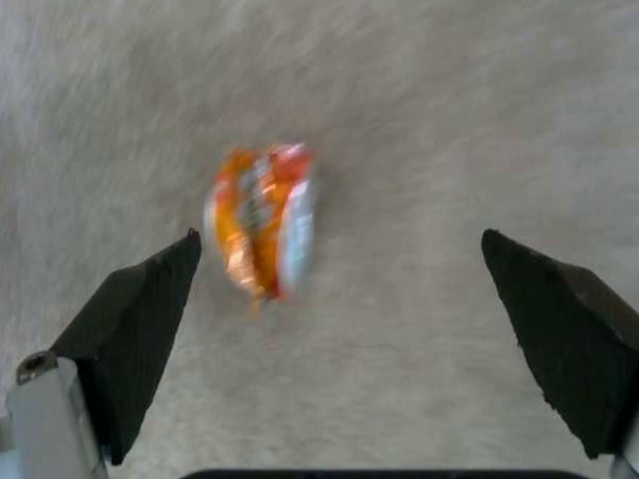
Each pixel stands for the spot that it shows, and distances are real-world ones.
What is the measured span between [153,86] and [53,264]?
15.4 cm

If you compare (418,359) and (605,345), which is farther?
(418,359)

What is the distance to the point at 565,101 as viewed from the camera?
21.1 cm

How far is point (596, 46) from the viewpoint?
20.9 cm

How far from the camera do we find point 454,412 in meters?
0.22

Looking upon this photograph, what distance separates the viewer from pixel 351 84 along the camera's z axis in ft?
0.81

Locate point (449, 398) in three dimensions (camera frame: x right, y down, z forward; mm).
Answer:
(84, 77, 220)

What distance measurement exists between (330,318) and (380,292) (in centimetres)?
3.8

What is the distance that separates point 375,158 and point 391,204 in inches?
1.03

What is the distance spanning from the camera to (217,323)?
0.866 ft

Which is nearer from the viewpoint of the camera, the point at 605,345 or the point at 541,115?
the point at 605,345

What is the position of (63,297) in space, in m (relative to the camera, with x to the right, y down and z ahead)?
(-0.230, 0.039, 0.303)

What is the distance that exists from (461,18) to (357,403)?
0.679ft

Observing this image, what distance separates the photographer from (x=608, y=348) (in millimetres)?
75

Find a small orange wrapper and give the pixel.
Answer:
[261,220]

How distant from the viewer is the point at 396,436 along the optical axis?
0.745 feet

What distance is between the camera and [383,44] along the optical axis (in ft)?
0.79

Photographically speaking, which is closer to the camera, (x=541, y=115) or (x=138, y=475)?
(x=541, y=115)
